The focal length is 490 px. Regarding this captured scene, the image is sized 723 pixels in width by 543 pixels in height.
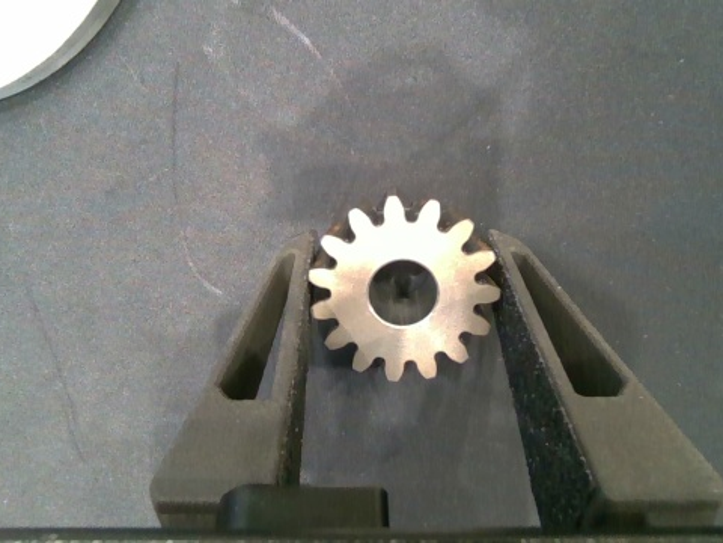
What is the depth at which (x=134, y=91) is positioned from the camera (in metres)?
0.124

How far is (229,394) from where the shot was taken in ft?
0.263

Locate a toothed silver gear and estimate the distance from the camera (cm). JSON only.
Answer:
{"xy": [402, 294], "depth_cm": 12.3}

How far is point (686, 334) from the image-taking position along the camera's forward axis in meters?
0.130

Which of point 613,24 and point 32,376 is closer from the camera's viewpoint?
point 613,24

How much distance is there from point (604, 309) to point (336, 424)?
0.264ft

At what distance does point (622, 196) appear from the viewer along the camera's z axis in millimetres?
122

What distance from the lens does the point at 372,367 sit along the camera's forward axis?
0.452ft

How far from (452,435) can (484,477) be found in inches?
0.67

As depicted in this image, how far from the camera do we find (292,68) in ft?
0.393

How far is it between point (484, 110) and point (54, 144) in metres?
0.112

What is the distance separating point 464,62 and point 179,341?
0.350 feet

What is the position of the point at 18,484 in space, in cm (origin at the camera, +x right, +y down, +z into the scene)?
(-11.2, 7.0, 15.6)

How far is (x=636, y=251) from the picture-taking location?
12.5cm

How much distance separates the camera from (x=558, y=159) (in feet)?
0.397

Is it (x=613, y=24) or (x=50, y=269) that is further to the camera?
(x=50, y=269)

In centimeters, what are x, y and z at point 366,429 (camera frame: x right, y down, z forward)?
(0.1, 4.6, 14.3)

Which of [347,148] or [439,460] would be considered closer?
[347,148]
